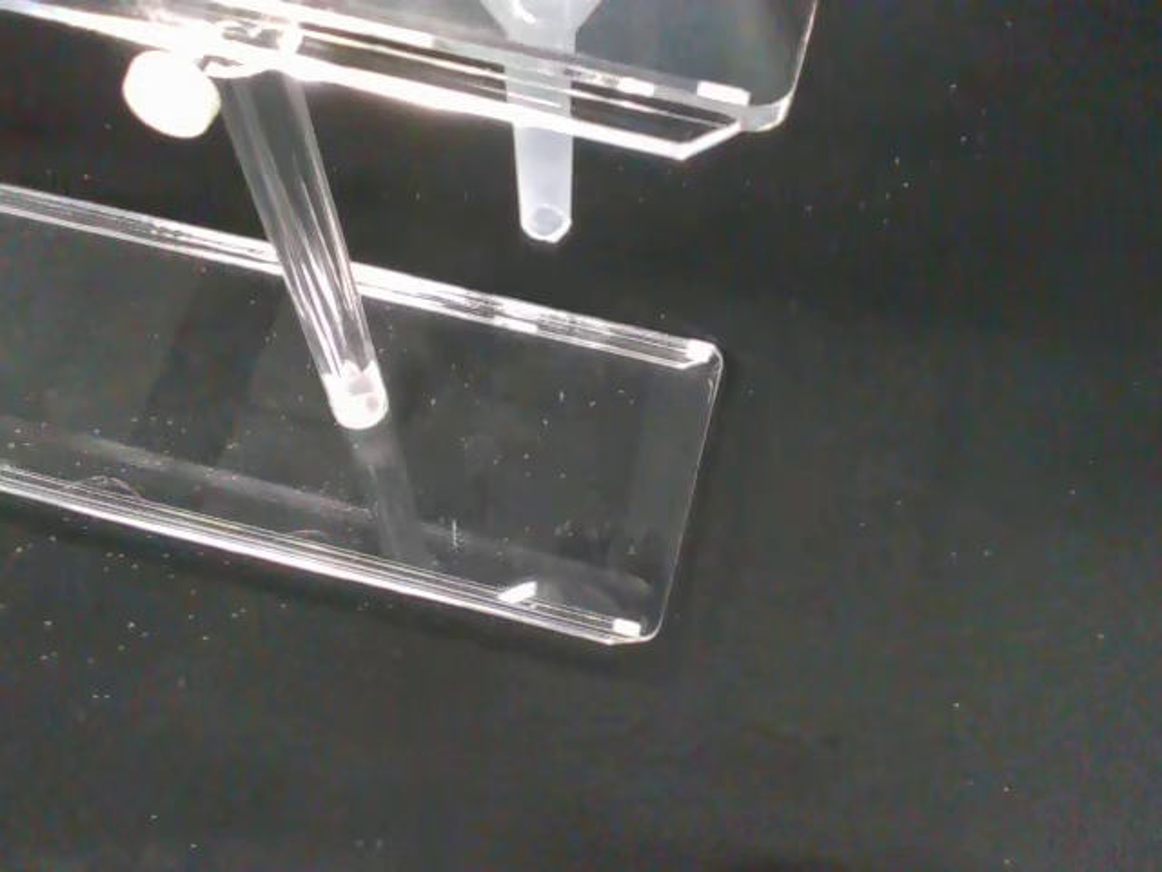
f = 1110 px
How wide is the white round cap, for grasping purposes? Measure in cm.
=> approximately 1.5 centimetres
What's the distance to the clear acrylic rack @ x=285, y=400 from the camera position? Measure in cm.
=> approximately 32.8 centimetres
